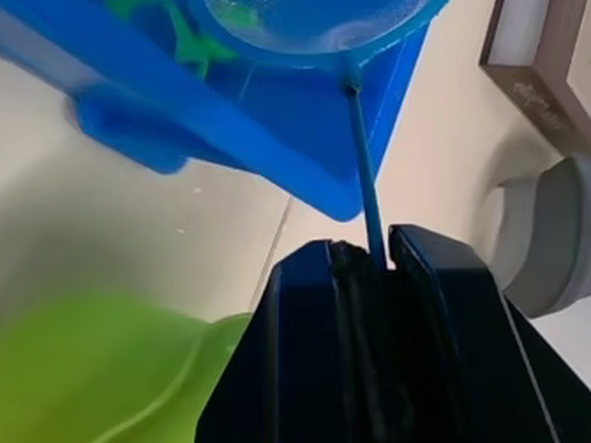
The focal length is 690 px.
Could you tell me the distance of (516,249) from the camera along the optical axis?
0.492m

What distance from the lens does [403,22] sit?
174 millimetres

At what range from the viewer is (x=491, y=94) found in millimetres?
460

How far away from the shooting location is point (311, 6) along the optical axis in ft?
0.603

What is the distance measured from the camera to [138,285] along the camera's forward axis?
250mm

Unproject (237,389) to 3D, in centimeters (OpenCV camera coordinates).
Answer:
(-0.5, 1.6, 6.6)

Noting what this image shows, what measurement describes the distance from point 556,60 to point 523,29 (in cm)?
3.7

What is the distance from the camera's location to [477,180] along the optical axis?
472 mm

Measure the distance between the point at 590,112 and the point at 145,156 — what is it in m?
0.402

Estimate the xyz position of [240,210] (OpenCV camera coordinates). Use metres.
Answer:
(-0.022, -0.004, 0.283)

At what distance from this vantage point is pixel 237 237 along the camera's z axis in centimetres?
28.6

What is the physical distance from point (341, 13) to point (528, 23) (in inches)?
11.40

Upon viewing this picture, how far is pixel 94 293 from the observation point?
23.3 cm

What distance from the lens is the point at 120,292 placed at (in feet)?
0.792

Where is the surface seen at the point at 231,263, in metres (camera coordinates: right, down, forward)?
(-0.026, 0.017, 0.287)

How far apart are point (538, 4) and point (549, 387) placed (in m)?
0.416

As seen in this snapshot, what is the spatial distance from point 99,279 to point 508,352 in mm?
193
